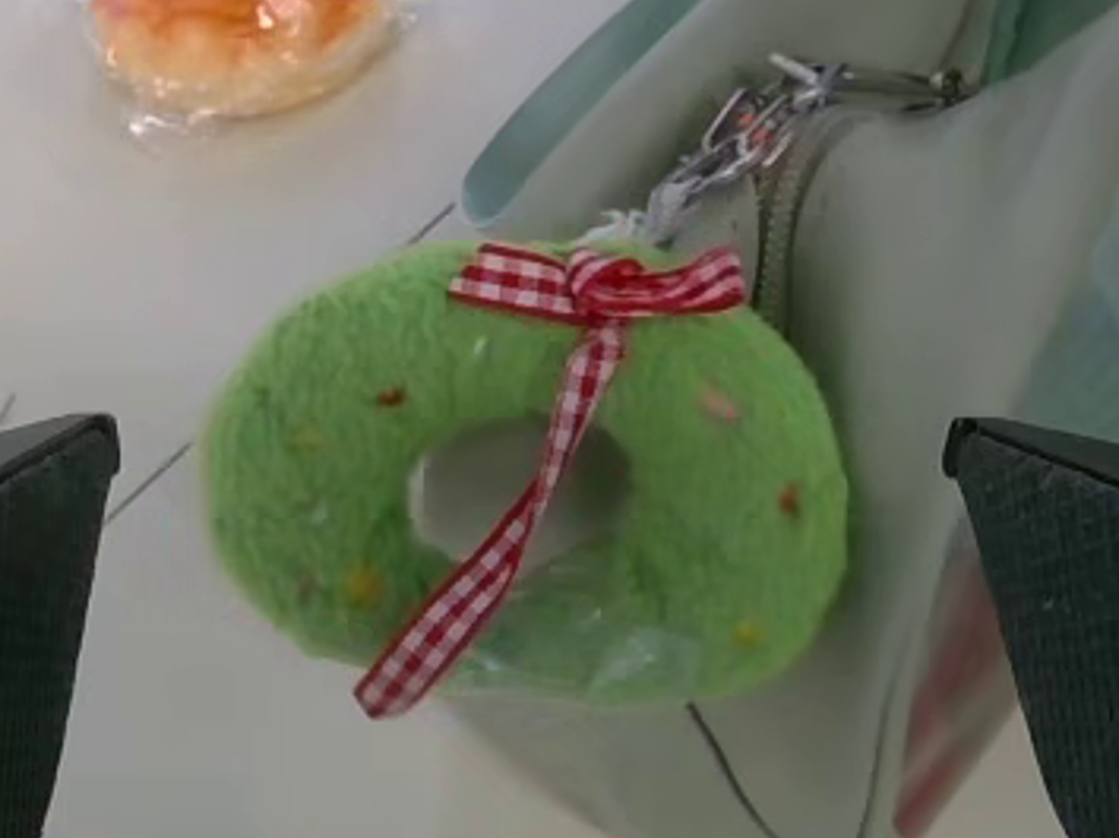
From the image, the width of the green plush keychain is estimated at 0.068 m.
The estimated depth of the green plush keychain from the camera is 0.137 m.
